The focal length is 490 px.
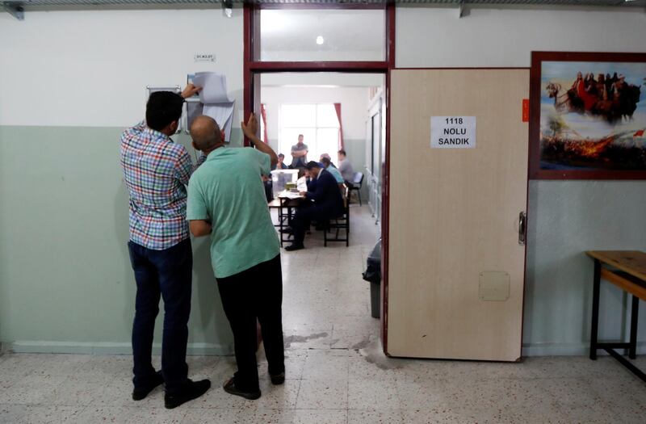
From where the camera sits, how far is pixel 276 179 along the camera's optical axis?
29.2ft

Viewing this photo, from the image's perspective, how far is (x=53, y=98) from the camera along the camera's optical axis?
316cm

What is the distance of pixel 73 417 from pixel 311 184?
4910 mm

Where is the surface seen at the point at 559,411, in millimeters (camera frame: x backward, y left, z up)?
(-2572, -1229, -1038)

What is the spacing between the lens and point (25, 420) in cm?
250

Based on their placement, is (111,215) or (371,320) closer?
(111,215)

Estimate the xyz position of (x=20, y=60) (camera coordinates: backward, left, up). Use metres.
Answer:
(-3.14, 1.92, 0.96)

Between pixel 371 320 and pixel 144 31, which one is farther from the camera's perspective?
pixel 371 320

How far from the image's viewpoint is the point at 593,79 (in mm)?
3064

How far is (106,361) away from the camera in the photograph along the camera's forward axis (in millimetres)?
3197

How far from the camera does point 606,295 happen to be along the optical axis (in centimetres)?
322

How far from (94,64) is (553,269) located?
3.22 m

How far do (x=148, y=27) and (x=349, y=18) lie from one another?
235 centimetres

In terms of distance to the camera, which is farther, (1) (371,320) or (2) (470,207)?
(1) (371,320)

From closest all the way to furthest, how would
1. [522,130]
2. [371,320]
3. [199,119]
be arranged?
[199,119]
[522,130]
[371,320]

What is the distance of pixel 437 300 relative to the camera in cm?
312

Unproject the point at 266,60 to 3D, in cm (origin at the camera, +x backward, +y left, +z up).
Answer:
(-314, 36, 96)

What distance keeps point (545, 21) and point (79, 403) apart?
3.49 metres

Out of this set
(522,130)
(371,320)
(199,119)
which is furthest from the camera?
(371,320)

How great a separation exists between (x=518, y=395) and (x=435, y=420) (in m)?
0.57

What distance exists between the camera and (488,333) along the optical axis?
3.11 m

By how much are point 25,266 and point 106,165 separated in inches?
34.9

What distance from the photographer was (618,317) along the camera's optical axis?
10.6ft
